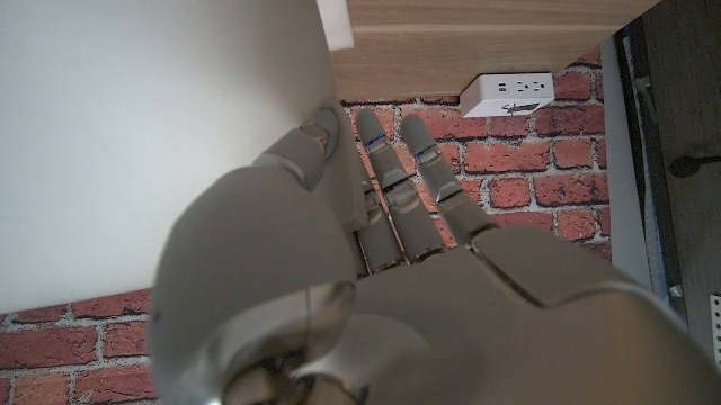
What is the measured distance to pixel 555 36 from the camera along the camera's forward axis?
1.176 feet

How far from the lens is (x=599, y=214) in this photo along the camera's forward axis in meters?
0.531

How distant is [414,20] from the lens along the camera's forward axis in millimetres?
311

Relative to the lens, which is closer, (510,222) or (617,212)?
(510,222)

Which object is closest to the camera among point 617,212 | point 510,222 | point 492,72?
point 492,72

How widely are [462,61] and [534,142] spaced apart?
257 mm

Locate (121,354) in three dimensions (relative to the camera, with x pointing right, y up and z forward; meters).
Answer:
(-0.402, -0.231, 0.432)

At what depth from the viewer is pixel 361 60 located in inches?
14.86

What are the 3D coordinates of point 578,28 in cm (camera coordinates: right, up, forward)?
(31.1, 23.1, 34.8)

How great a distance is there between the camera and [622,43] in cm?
128.6

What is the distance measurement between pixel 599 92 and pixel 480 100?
33.9 centimetres

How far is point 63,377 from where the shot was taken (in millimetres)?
424

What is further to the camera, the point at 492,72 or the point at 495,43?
the point at 492,72

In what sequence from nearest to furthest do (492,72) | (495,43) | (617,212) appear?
1. (495,43)
2. (492,72)
3. (617,212)

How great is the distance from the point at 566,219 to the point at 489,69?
0.334 meters

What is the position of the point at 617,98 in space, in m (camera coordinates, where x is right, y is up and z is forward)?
(1.347, 0.523, 1.283)

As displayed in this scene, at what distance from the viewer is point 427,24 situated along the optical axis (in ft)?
1.046

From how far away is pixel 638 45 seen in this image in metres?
1.255

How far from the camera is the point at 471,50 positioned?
0.375 m

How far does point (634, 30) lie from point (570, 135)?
4.494ft

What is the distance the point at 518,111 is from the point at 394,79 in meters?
0.256

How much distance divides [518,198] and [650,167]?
1371 millimetres

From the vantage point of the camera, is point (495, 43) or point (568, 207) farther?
point (568, 207)
